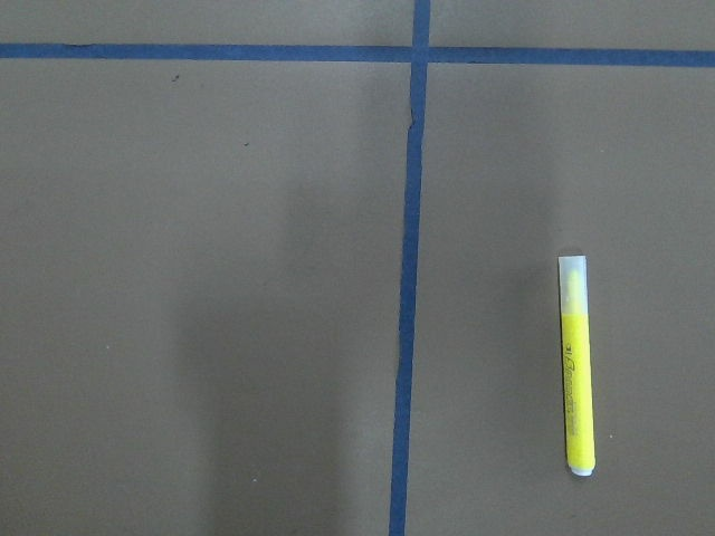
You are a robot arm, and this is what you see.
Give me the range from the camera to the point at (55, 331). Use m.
0.35 meters

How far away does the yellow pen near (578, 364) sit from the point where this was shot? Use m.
0.32 meters

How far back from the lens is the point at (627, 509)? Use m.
0.32 meters

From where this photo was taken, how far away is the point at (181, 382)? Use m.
0.34 meters

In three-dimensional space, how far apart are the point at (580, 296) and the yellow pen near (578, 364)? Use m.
0.04 meters

